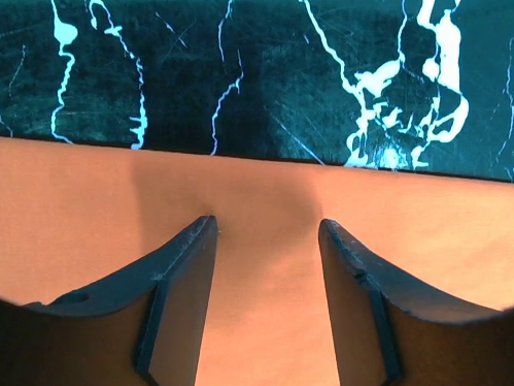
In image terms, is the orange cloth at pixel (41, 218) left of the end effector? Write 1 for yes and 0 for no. 1
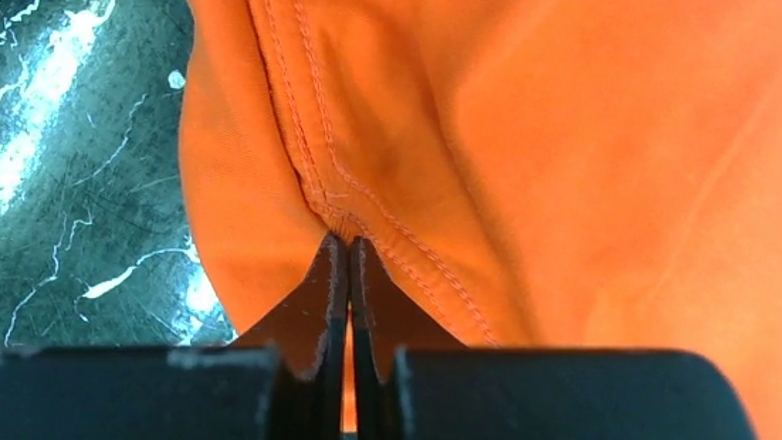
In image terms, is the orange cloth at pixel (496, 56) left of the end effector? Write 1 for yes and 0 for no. 0
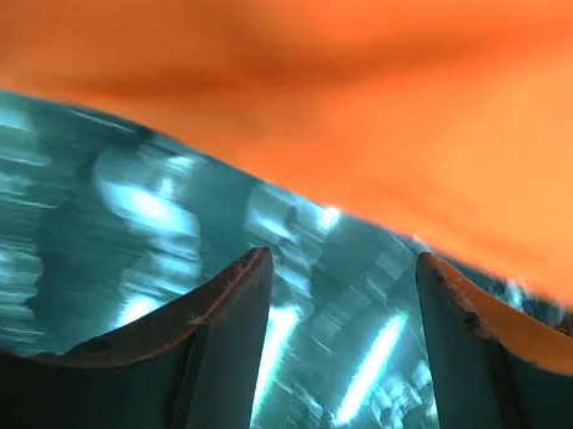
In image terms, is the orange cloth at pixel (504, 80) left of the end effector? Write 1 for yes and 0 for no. 0
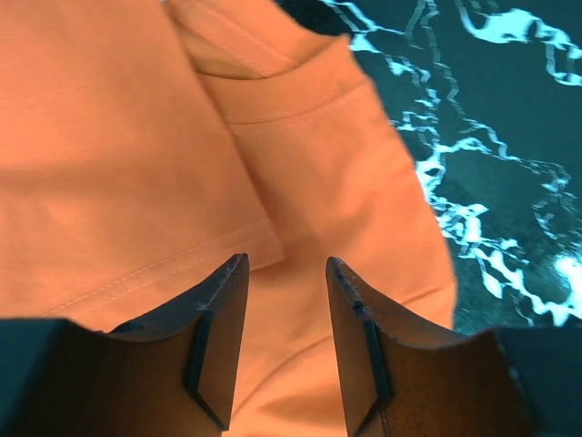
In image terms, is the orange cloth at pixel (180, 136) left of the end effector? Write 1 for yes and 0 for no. 1
